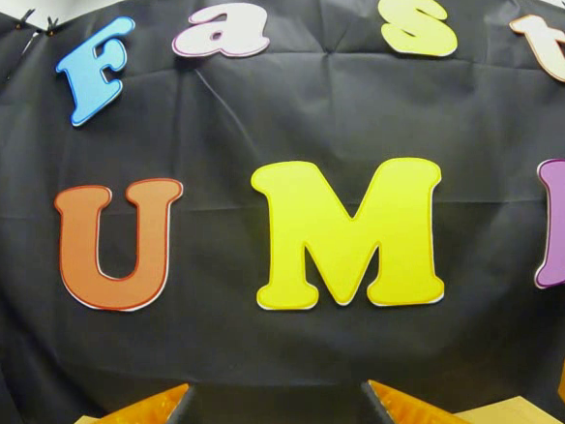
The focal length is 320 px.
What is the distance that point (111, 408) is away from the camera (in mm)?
397

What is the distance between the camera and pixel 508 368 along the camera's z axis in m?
0.435

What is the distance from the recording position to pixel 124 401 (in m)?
0.397

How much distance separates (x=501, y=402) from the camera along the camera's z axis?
0.434 metres

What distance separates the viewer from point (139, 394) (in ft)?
1.309
